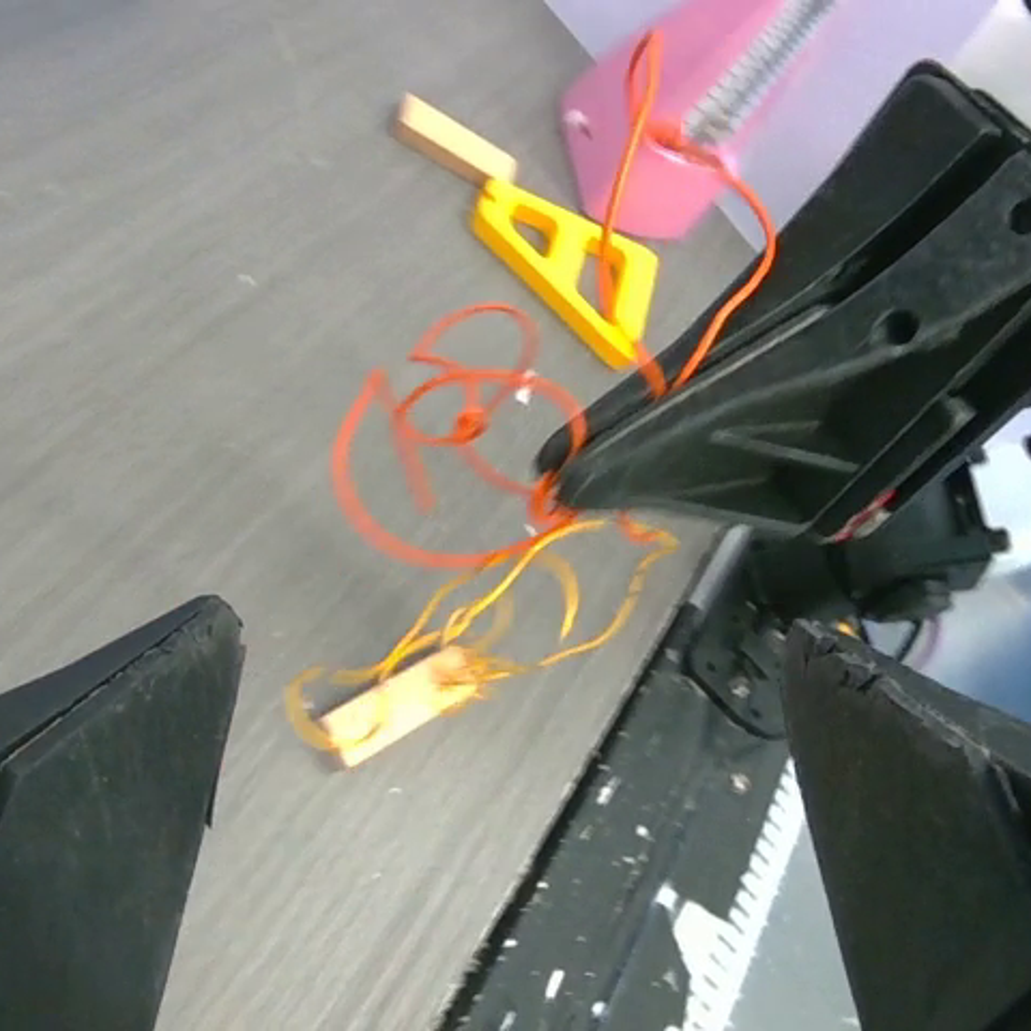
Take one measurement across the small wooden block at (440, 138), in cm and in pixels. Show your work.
Physical span ≈ 7.8 cm
Opposite edges: (397, 112), (510, 182)
Span in pixels = √((510 - 397)² + (182 - 112)²) = 133 px
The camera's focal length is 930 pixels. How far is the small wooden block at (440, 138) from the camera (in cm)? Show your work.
Depth = focal length × physical span / span in pixels = 930 × 7.8 / 133 = 54.5 cm
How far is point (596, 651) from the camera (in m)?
0.502
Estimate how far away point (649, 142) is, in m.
0.580
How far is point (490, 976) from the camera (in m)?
0.406
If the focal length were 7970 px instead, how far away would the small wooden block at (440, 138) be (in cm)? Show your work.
Depth = focal length × physical span / span in pixels = 7970 × 7.8 / 133 = 467.4 cm
